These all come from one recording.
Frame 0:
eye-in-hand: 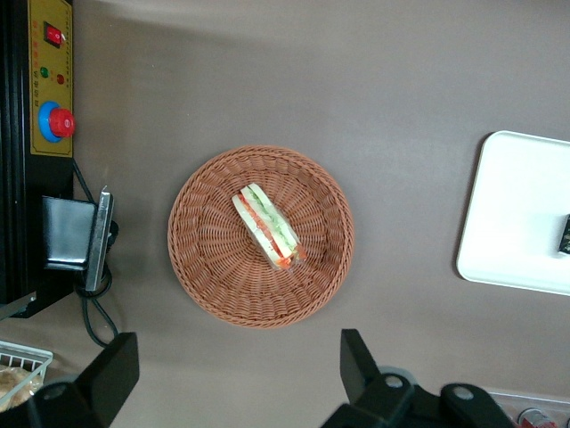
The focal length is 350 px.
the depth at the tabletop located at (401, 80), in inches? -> 22.4 in
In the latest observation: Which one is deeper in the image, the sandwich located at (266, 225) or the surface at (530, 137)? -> the surface at (530, 137)
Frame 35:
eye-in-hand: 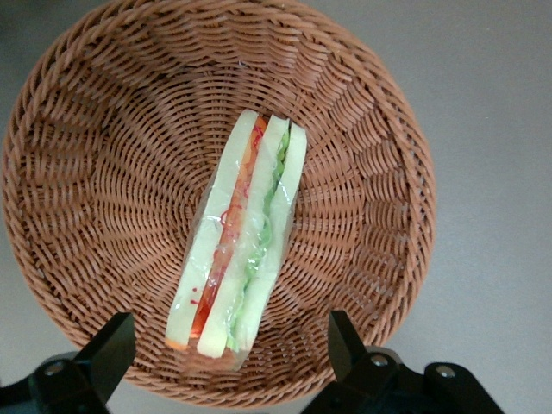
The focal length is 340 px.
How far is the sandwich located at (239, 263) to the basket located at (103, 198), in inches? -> 6.2 in
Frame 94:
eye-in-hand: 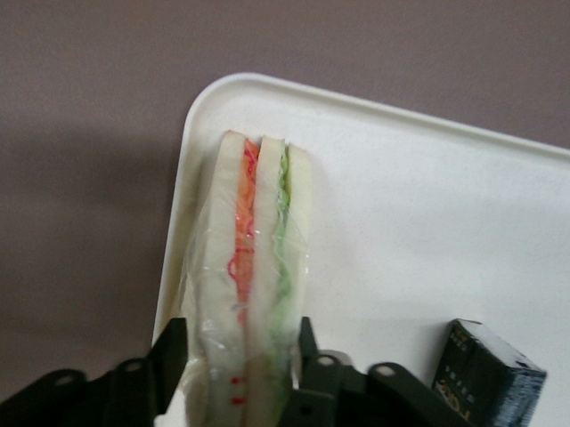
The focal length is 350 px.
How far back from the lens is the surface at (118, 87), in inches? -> 7.3 in
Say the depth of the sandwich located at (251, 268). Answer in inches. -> 5.9 in
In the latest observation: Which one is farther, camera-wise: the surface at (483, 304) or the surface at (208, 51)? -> the surface at (483, 304)
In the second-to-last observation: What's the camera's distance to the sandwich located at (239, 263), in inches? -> 6.7 in
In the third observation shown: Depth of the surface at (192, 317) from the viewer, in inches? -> 5.7 in
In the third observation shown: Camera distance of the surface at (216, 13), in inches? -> 7.2 in
